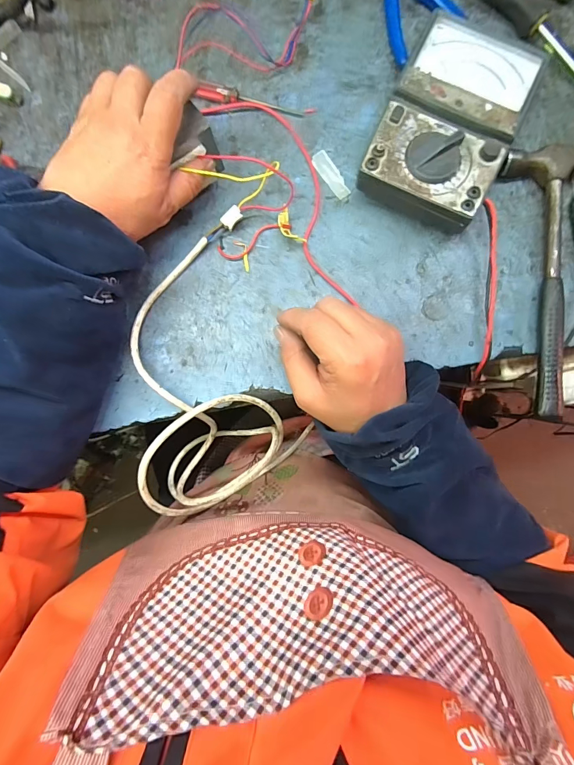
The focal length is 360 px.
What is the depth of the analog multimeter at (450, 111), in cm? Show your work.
Edge pixels: (486, 33), (408, 216)
Real size ≈ 18.0 cm
Apparent size = √((486 − 408)² + (216 − 33)²) = 199 px
Depth = focal length × real size / apparent size = 360 × 18.0 / 199 = 32.6 cm
